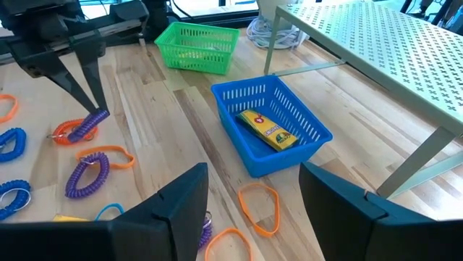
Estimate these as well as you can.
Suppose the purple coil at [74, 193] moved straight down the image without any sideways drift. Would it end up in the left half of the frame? yes
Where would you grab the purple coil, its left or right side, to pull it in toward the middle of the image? right
